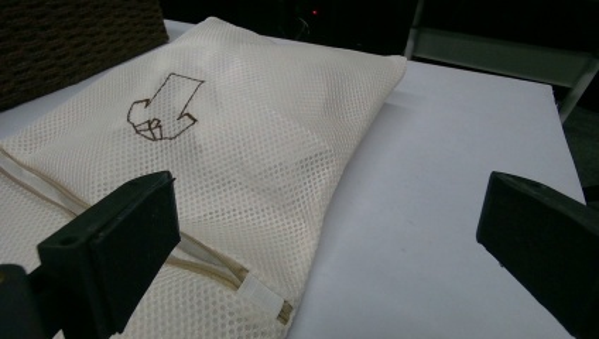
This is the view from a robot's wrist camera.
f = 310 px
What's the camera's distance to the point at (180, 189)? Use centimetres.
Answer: About 21.5 centimetres
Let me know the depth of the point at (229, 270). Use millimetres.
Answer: About 174 millimetres
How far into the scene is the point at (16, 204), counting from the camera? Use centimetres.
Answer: About 24.3 centimetres
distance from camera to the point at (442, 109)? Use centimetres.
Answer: About 35.2 centimetres
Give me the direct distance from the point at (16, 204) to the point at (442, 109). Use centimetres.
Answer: About 41.7 centimetres
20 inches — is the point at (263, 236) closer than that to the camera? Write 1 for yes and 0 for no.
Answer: 1
